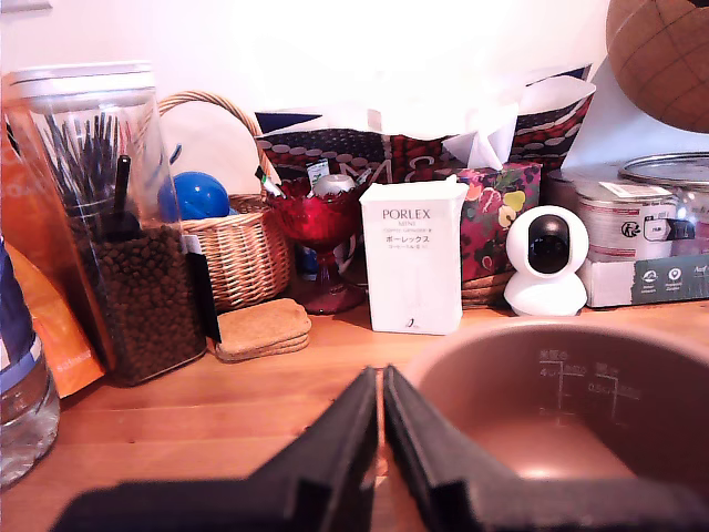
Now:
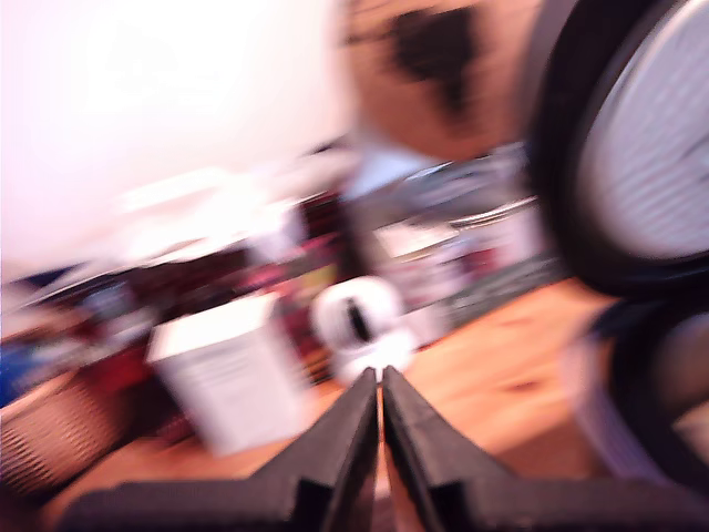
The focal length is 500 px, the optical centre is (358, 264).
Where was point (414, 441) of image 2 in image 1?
on the gripper
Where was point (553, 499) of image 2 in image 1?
on the gripper
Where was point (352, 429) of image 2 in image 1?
on the gripper
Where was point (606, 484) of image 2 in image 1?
on the gripper
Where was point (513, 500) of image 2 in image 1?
on the gripper
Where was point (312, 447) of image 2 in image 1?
on the gripper
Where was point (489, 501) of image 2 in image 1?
on the gripper
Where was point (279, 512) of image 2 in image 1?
on the gripper
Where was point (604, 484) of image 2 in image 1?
on the gripper
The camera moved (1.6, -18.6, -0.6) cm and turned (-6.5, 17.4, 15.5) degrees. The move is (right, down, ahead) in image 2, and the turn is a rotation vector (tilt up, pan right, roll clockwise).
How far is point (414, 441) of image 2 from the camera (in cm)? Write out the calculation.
Same point in image 1: it moves with the camera, so can't triangulate
Depth ≈ 9.0 cm
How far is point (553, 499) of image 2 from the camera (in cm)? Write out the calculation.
Same point in image 1: it moves with the camera, so can't triangulate
Depth ≈ 5.4 cm
